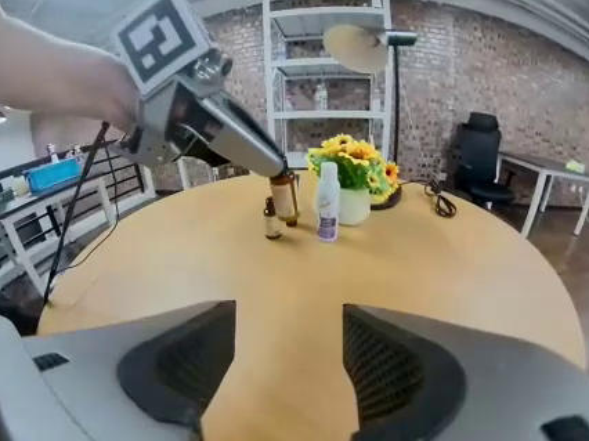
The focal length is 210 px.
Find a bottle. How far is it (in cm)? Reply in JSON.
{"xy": [329, 187], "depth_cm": 33.9}
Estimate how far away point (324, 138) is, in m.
2.302
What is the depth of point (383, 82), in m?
1.915
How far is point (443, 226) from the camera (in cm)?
39.9
